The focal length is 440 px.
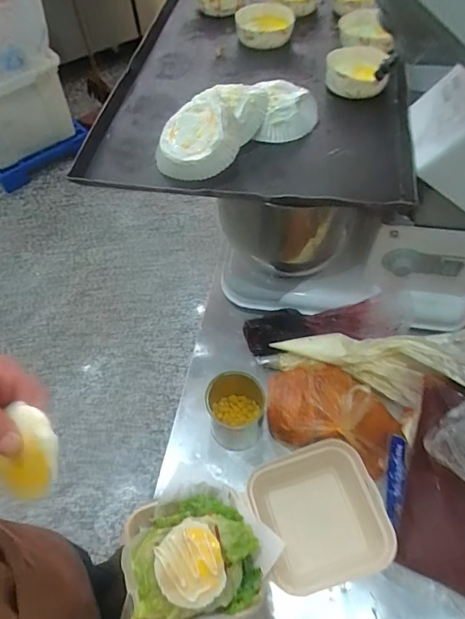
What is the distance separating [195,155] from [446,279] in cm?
40.7

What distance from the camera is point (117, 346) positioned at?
1615 mm

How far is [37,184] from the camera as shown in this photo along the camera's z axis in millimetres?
2132

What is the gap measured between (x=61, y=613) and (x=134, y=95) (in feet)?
2.146

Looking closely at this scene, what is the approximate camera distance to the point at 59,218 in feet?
6.699

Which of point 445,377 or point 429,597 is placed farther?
point 445,377

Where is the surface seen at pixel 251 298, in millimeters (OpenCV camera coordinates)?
(31, -18, 730)

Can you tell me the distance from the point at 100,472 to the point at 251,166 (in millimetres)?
1147

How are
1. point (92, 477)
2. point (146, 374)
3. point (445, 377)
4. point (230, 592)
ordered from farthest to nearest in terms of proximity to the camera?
1. point (146, 374)
2. point (92, 477)
3. point (445, 377)
4. point (230, 592)

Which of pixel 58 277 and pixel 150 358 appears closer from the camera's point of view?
pixel 150 358

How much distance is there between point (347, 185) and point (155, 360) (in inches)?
46.11

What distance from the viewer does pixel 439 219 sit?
1.889ft

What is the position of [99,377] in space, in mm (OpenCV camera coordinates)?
(-467, 238, 1547)

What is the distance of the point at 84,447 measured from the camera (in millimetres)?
1412

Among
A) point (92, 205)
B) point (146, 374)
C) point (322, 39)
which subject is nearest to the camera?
point (322, 39)

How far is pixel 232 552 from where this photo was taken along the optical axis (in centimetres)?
49.4

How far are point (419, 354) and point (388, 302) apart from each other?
97 mm

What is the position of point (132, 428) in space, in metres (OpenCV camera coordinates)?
(-0.329, 0.390, 1.439)

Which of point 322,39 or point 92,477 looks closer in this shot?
point 322,39

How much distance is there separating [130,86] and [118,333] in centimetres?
111.3

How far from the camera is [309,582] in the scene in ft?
1.683

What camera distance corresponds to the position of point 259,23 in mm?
779

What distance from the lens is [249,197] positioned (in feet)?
1.679
